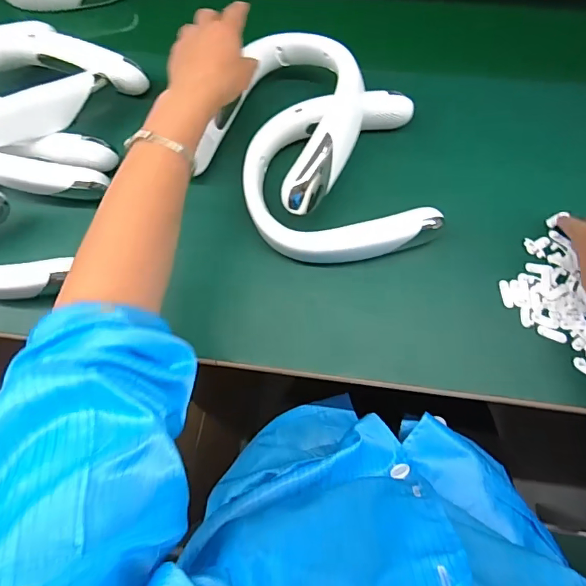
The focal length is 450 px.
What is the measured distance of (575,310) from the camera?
456 millimetres

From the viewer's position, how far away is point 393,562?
27.5 cm

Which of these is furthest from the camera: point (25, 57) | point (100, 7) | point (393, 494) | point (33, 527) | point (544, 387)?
point (100, 7)

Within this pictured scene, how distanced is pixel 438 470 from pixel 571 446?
2.677ft

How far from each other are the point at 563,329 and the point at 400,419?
0.252 meters

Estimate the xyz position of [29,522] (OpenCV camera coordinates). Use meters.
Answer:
(-0.119, 0.102, 0.229)

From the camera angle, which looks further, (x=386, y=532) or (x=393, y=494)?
(x=393, y=494)

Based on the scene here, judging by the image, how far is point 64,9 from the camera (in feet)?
2.055

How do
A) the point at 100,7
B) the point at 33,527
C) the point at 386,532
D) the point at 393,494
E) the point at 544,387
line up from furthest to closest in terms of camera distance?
the point at 100,7
the point at 544,387
the point at 393,494
the point at 386,532
the point at 33,527

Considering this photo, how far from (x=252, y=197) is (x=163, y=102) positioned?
13.8 cm

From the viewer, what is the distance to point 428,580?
0.854ft

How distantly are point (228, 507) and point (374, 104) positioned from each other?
439 millimetres

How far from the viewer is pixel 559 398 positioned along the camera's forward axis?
1.518 feet

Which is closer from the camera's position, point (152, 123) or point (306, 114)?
point (152, 123)

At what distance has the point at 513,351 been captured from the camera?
0.472m

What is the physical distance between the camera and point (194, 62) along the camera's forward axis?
39.5 centimetres

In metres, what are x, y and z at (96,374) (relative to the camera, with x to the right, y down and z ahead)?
(-0.116, 0.046, 0.285)

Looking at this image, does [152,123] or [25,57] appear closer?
[152,123]

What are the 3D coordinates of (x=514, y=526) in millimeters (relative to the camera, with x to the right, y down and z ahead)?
(213, 218, 454)

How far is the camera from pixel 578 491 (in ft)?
3.586

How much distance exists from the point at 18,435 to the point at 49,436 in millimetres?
16

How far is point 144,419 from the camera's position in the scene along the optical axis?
287mm

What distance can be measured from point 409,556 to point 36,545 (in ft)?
0.629
